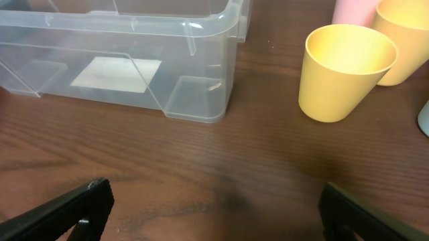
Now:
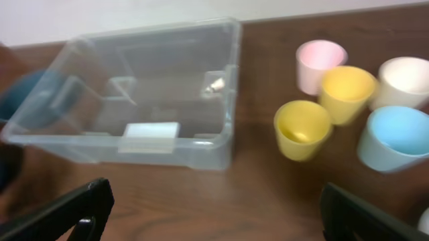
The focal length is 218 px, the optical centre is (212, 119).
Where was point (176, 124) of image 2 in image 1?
[158, 63]
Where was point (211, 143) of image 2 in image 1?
[198, 26]
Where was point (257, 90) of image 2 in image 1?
[273, 38]
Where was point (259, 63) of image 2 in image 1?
[278, 13]
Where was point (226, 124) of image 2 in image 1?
[233, 4]
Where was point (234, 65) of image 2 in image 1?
out of view
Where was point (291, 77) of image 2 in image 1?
hidden
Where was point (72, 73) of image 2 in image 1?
out of view
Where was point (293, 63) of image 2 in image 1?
[323, 17]
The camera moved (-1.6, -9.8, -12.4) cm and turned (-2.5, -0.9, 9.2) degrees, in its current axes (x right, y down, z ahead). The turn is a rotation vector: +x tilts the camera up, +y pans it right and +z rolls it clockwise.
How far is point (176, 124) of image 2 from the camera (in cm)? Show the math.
In image 1: (158, 63)
Lens distortion: small
With the camera's turn undone = (158, 63) rotated by (2.5, 0.9, -9.2) degrees = (152, 62)
Parallax in y = 62 - 124 = -62 px
Pixels from centre = 62 - 119 = -57 px
Depth = (focal length * move down - pixels from centre * move ahead) / parallax = (218 * (-9.8) - (-57) * (-12.4)) / (-62) = (-2136.4 - 706.8) / (-62) = -2843.2 / (-62) = 45.9 cm
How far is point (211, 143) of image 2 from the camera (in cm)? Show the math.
In image 1: (198, 26)
Lens distortion: small
With the camera's turn undone = (198, 26) rotated by (2.5, 0.9, -9.2) degrees = (185, 18)
Parallax in y = 18 - 143 = -125 px
Pixels from centre = 18 - 119 = -101 px
Depth = (focal length * move down - pixels from centre * move ahead) / parallax = (218 * (-9.8) - (-101) * (-12.4)) / (-125) = (-2136.4 - 1252.4) / (-125) = -3388.8 / (-125) = 27.1 cm
